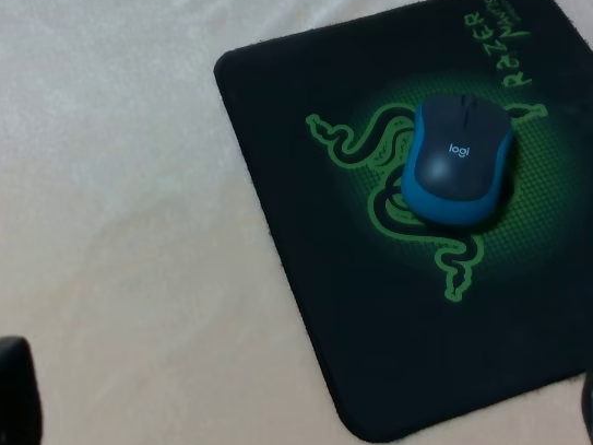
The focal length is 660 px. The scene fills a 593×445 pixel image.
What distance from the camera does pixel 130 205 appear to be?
1.315 ft

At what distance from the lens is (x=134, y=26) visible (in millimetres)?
475

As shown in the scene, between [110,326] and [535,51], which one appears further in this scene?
[535,51]

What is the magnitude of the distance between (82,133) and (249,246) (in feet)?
0.454

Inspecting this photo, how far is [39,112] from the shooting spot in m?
0.437

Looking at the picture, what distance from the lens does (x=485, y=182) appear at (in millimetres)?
369

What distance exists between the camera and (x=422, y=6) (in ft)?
1.574

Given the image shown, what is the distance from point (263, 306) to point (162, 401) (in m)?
0.073

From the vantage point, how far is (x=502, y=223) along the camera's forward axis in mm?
389

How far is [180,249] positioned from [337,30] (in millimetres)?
199

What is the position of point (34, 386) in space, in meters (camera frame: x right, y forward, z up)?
(-0.040, 0.101, -0.025)

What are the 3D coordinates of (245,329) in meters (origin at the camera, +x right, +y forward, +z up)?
(-0.028, 0.361, -0.058)

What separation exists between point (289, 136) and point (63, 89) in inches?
6.25

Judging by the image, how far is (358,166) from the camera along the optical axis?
41.0cm

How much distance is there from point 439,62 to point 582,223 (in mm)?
143

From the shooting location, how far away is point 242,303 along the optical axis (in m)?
0.369

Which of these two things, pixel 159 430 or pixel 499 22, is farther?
pixel 499 22

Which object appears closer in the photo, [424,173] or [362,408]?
[362,408]

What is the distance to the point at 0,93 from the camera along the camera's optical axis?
1.460 feet

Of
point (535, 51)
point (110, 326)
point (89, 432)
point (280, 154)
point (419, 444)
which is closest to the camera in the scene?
point (89, 432)

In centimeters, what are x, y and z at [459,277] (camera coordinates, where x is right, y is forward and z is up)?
(9.1, 37.2, -3.0)

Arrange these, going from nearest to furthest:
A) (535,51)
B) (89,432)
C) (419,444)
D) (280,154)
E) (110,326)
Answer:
1. (89,432)
2. (419,444)
3. (110,326)
4. (280,154)
5. (535,51)

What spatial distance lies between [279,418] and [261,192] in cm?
13.5
